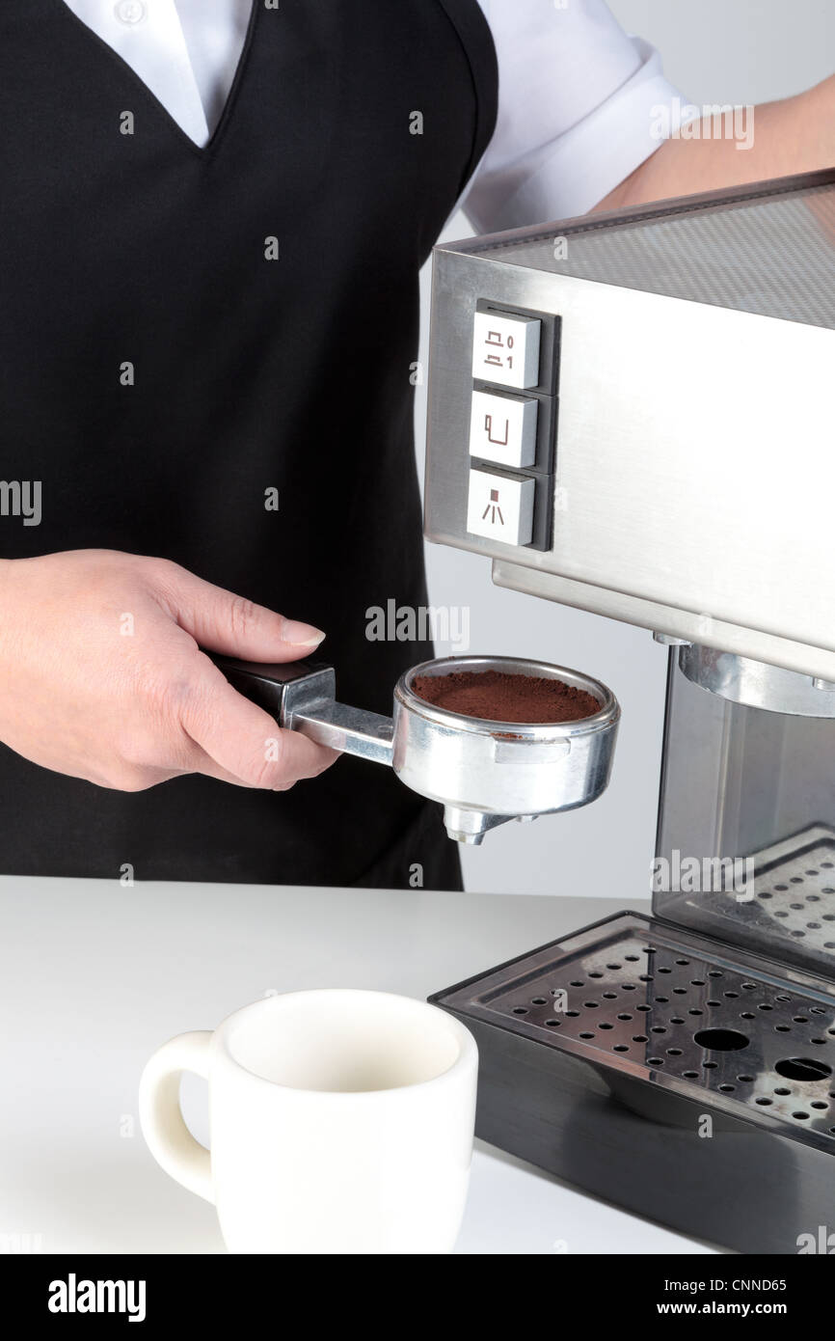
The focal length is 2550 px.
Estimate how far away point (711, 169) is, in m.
1.016
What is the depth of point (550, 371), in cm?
69.6
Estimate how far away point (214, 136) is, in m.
1.004
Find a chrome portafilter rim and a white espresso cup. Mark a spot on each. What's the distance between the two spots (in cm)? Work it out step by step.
Chrome portafilter rim: pixel (507, 727), depth ≈ 71.3 cm
White espresso cup: pixel (325, 1123), depth ≈ 68.6 cm
Difference across the image ≈ 11.7 cm
Depth difference = 71.3 - 68.6 = 2.7 cm
Distance = √(difference across the image² + depth difference²) = √(11.7² + 2.7²) = 12.0 cm
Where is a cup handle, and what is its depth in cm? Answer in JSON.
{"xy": [171, 1113], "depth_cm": 74.9}
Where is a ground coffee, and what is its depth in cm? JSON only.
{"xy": [505, 697], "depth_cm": 76.4}
